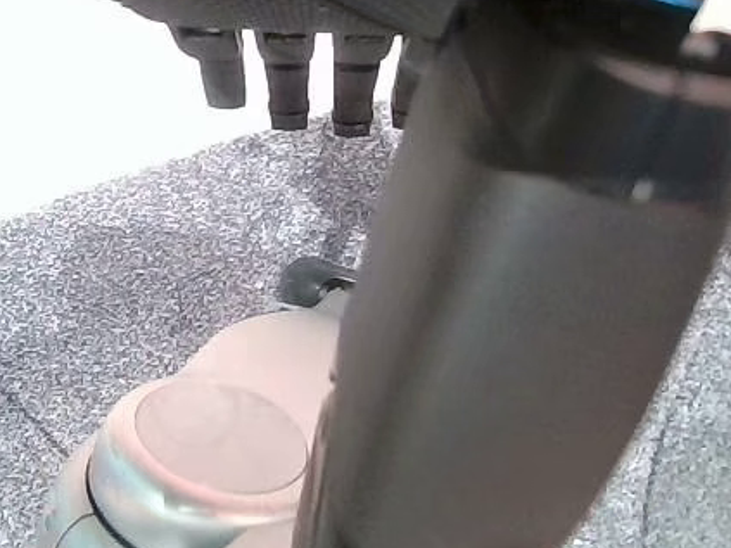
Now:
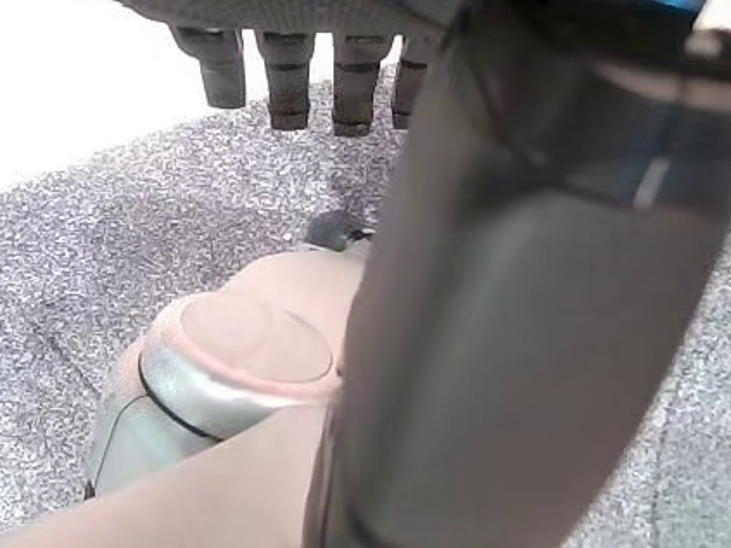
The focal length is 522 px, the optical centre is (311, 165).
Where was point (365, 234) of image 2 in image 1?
[341, 281]
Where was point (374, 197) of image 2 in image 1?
[349, 243]
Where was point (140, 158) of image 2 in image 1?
[104, 204]
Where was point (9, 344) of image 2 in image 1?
out of view
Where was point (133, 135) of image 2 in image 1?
[98, 181]
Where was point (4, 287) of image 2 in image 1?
out of view
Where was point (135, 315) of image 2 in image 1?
[98, 372]
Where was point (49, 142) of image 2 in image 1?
[8, 190]
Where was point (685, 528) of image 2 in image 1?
out of view
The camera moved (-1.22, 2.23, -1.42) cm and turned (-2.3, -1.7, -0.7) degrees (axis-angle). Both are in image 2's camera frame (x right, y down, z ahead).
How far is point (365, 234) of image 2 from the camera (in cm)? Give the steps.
Match in image 1: (341, 281)
Lens distortion: small
With the camera's turn undone = (341, 281) rotated by (2.3, 1.7, 0.7) degrees = (355, 260)
Shift in y = 260 - 234 = 26 px
Pixels from centre = 260 - 165 = 95 px
Depth = (focal length * move down - pixels from centre * move ahead) / shift = (522 * 2.23 - 95 * (-1.42)) / 26 = (1164.06 - (-134.9)) / 26 = 1298.96 / 26 = 50.0 cm
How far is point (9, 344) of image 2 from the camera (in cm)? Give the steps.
Match in image 1: out of view, so can't triangulate
Depth by eye ≈ 50.7 cm
